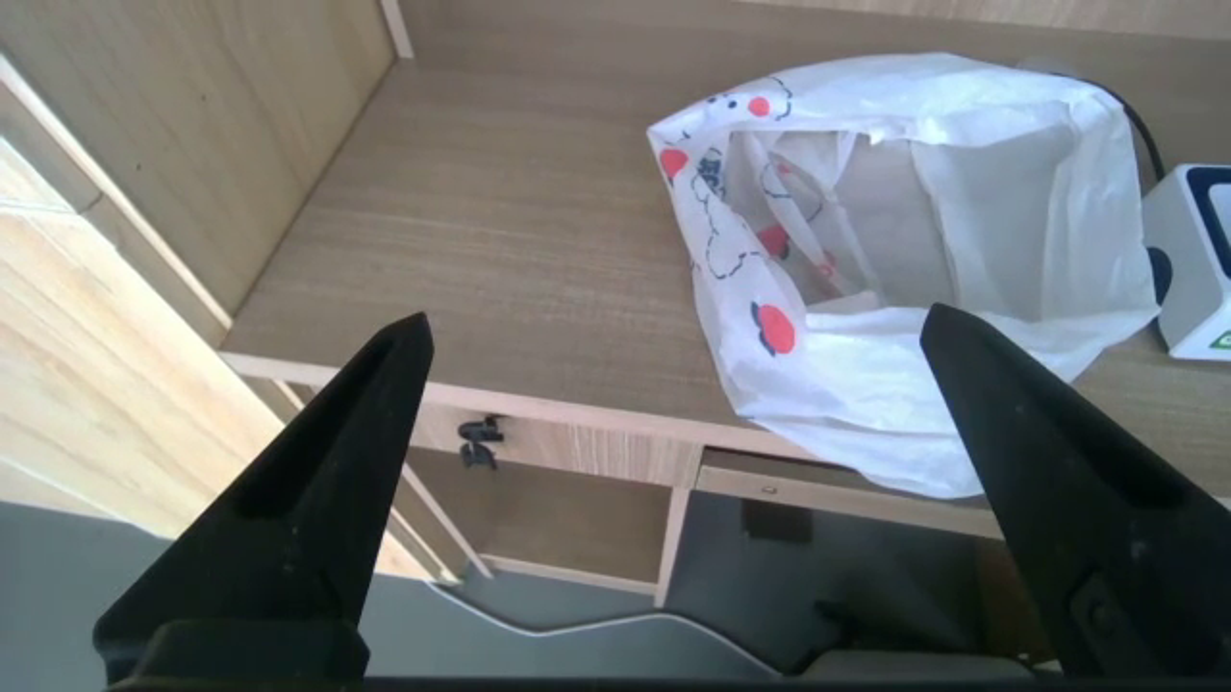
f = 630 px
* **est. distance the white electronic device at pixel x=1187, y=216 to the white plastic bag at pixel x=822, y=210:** 0.218 m
